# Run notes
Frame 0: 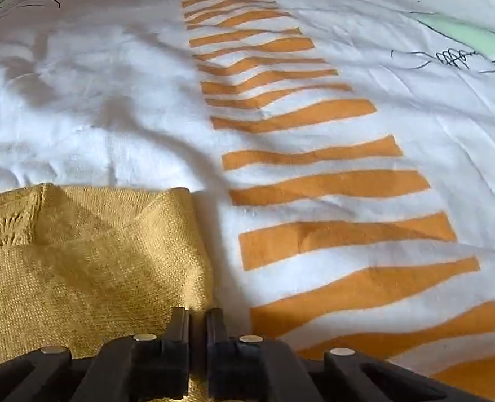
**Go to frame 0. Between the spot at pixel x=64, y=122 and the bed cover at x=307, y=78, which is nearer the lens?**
The spot at pixel x=64, y=122

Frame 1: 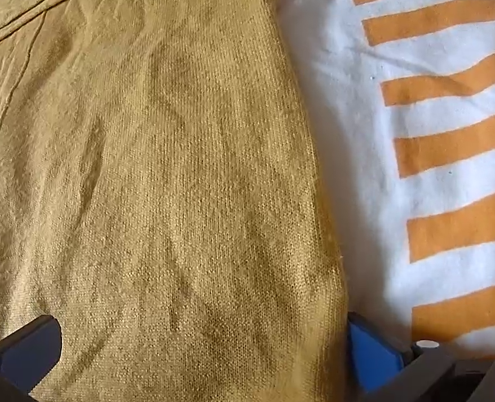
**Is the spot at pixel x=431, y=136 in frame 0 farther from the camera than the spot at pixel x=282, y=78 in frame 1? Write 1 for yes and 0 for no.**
1

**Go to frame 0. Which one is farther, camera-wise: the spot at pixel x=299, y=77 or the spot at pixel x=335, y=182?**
The spot at pixel x=299, y=77

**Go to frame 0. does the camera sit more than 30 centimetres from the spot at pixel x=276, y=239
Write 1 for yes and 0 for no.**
0

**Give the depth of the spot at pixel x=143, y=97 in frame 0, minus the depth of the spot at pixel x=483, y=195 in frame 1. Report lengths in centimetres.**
13.7 centimetres

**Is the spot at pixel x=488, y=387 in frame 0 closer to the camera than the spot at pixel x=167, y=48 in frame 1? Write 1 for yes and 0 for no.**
1

